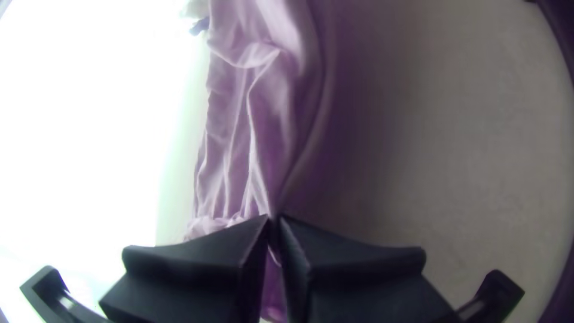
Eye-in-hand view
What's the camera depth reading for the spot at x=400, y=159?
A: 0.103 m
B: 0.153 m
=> A
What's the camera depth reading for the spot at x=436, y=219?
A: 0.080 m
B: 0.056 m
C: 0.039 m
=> A
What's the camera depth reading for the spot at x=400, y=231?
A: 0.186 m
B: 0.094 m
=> B
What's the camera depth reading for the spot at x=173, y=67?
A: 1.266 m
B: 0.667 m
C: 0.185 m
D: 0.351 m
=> B
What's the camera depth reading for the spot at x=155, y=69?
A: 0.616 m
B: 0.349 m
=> A
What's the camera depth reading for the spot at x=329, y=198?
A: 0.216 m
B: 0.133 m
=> B
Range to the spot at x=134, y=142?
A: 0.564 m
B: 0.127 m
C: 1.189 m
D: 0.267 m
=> A
